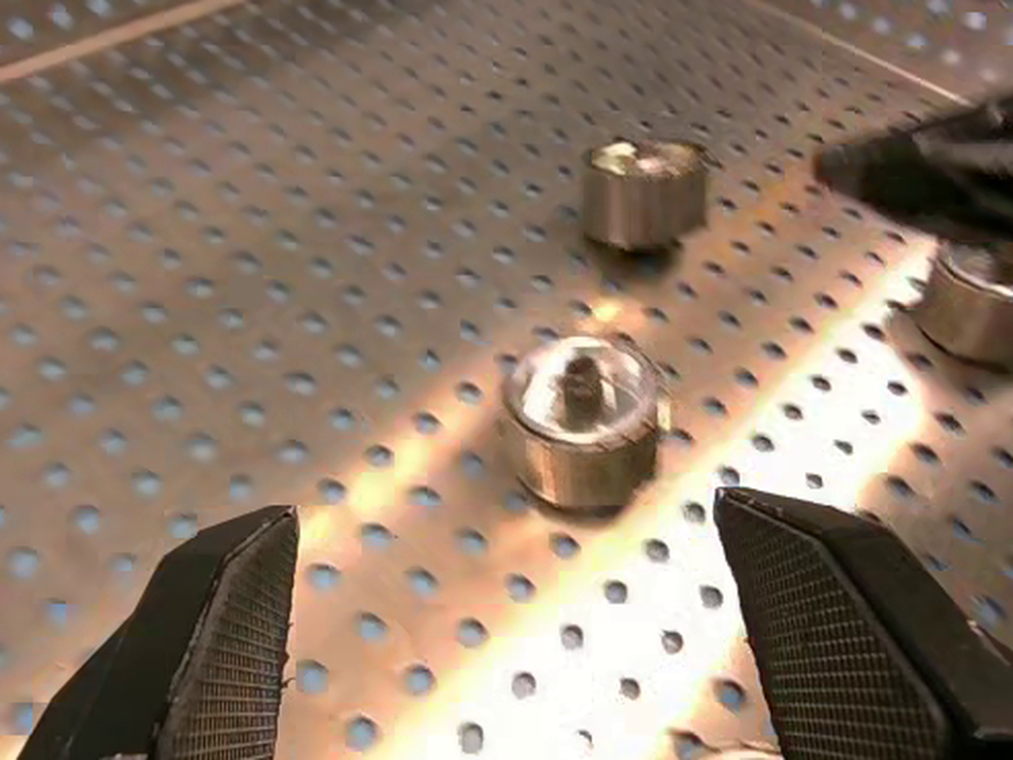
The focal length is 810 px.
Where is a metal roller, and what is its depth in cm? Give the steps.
Pixel: (644, 190)
Opposite edges: (584, 195), (705, 195)
Size in the image = 705 - 584 = 121 px
Physical size ≈ 4.3 cm
Distance = focal length * physical size / size in the image = 810 * 4.3 / 121 = 28.8 cm
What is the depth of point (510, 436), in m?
0.24
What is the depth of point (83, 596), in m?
0.22
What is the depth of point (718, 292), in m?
0.30
